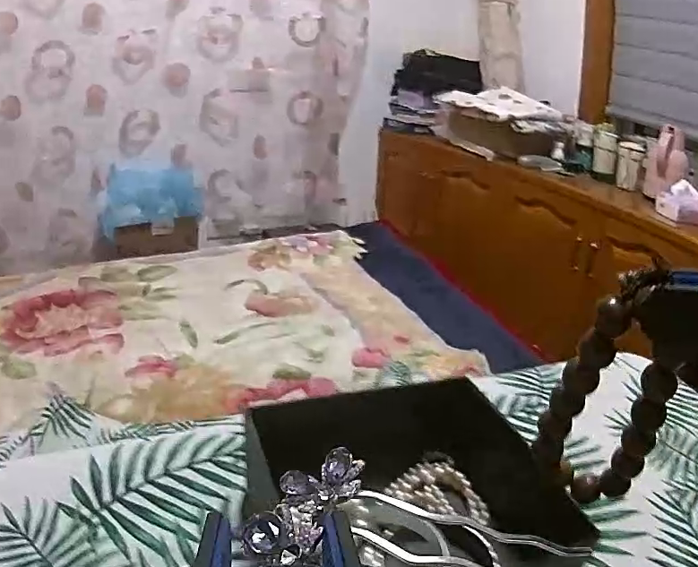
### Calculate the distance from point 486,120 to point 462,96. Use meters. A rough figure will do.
Close to 0.16m.

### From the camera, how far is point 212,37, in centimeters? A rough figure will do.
Around 188cm.

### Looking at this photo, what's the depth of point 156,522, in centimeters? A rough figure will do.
It's roughly 25cm from the lens.

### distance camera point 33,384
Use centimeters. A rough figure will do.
Somewhere near 81cm.

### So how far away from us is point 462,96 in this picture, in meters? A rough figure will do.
It's roughly 1.87m from the lens.

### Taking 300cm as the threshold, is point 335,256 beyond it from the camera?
no

